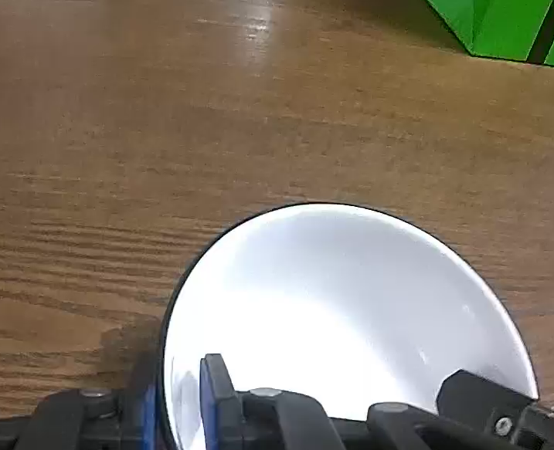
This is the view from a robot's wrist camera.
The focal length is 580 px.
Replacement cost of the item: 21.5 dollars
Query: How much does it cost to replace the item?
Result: It costs 21.5 dollars to replace the item.
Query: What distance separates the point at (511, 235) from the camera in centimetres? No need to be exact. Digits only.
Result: 29
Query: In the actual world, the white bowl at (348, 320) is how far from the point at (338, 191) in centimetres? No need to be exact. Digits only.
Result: 9
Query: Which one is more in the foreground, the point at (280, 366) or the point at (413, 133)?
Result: point at (280, 366)
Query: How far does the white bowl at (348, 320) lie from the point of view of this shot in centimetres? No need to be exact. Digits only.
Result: 19
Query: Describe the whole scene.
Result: A white bowl with a dark rim sits on a brown wood-grain surface, with black gripper parts reaching over its near edge. Part of a bright green object with a dark stripe shows in the top right corner.
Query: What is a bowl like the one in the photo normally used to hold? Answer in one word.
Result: Food
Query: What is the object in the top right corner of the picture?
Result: It is a bright green, angular object with a dark stripe, only partly in view.
